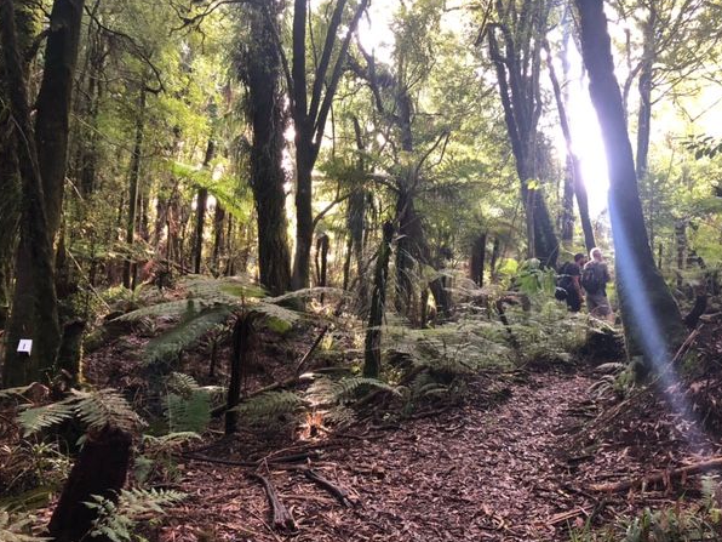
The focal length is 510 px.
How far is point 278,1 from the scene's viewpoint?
9.05 metres

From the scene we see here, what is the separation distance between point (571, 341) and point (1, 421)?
6.84 m

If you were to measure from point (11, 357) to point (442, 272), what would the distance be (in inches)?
184

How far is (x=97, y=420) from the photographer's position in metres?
2.49

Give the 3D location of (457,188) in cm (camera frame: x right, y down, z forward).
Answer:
(163, -139, 874)

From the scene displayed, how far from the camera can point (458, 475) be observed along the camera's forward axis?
3676 millimetres

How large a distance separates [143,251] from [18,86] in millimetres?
6781

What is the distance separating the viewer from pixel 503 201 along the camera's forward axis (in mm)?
18094

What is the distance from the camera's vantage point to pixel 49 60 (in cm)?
502

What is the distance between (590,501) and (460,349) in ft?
9.13

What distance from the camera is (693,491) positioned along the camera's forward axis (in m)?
2.74

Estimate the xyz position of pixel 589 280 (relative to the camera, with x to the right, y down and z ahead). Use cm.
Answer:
(432, 18, 973)

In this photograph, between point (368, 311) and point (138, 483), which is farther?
point (368, 311)

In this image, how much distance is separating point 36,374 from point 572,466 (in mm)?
4408

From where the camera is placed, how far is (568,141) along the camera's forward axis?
13517mm

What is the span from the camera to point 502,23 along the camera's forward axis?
10.3m

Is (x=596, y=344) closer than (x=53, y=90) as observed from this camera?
No

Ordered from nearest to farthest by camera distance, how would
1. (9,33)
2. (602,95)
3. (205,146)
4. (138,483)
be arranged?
1. (138,483)
2. (9,33)
3. (602,95)
4. (205,146)

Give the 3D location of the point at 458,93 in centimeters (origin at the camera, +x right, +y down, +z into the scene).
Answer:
(226, -410, 1199)

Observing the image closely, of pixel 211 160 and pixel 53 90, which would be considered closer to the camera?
pixel 53 90

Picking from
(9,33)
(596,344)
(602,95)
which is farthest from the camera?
(596,344)

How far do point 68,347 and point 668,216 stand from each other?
1151cm

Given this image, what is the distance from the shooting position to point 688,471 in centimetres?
288
